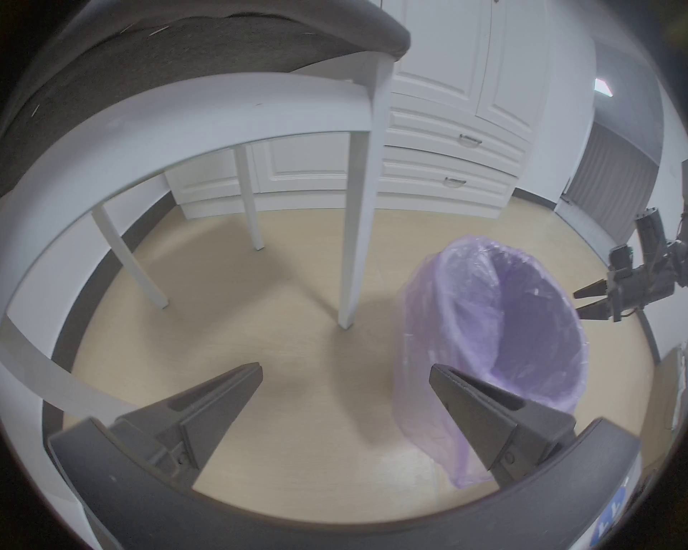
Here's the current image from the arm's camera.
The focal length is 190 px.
The surface at (333, 256) and the surface at (474, 148) sit about 71 centimetres from each other.
Between the surface at (474, 148) and the surface at (473, 262), the one lying at greater depth is the surface at (474, 148).
The scene depth at the surface at (495, 202) is 74 centimetres.
